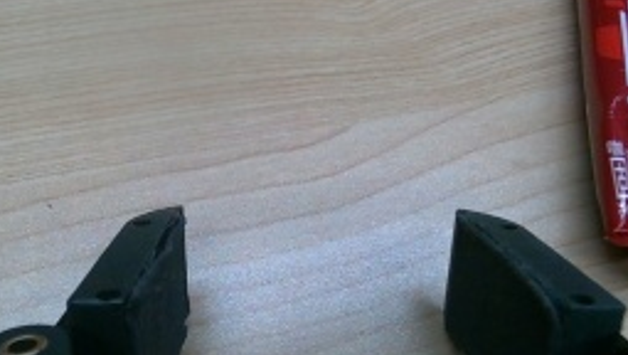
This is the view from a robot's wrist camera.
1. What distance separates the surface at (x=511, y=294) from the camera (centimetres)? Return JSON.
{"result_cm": 7.5}
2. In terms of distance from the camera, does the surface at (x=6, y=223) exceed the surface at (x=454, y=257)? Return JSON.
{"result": true}
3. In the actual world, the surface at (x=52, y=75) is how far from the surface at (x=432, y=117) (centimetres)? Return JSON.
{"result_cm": 10.0}
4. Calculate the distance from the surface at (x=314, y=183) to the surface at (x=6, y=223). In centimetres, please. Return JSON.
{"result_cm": 7.0}
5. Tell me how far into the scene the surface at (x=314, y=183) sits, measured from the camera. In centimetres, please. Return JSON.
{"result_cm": 12.6}
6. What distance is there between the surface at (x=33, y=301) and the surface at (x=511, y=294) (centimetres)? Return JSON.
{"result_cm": 9.0}
